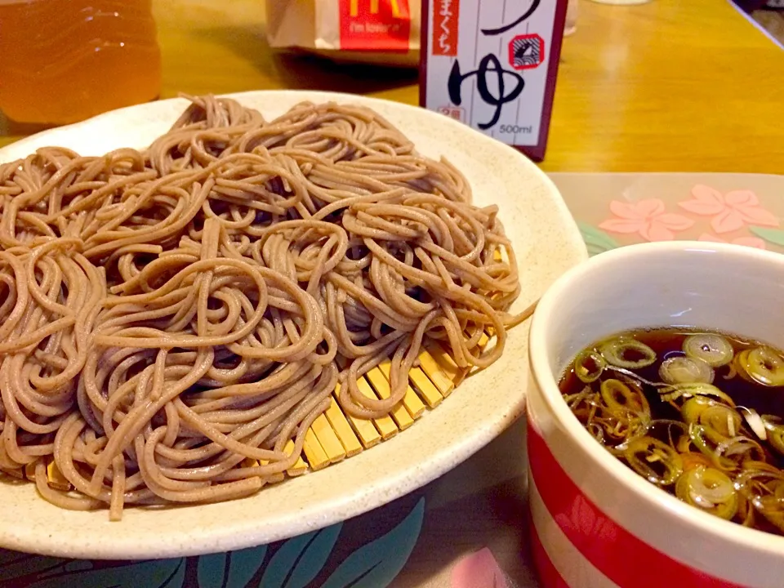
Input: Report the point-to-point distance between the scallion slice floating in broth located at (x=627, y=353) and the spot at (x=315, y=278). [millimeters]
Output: 89mm.
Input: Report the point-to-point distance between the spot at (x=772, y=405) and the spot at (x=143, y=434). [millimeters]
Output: 153mm.
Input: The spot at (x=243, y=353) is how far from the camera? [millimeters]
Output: 248mm.
